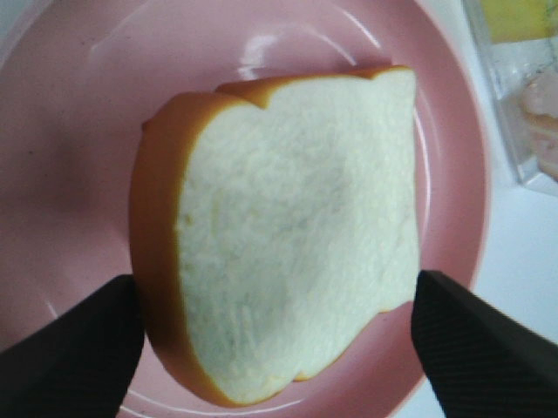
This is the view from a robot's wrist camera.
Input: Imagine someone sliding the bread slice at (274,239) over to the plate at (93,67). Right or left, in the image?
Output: Left
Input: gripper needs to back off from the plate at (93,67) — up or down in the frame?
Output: Down
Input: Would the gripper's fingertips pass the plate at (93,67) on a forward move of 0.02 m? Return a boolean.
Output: False
